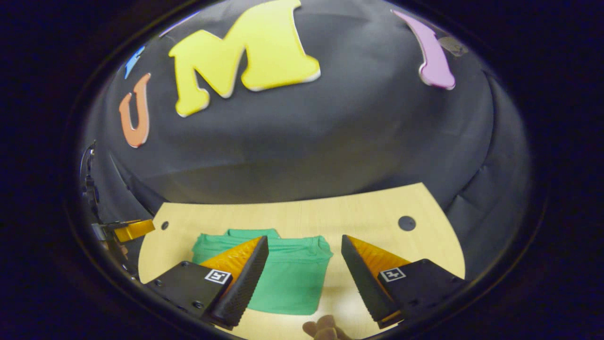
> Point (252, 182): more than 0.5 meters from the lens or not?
no
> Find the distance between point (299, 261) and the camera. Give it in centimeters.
28.6
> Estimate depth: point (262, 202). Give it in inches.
18.1
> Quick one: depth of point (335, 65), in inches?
8.2
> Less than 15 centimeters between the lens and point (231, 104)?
no
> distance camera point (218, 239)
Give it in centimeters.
34.1
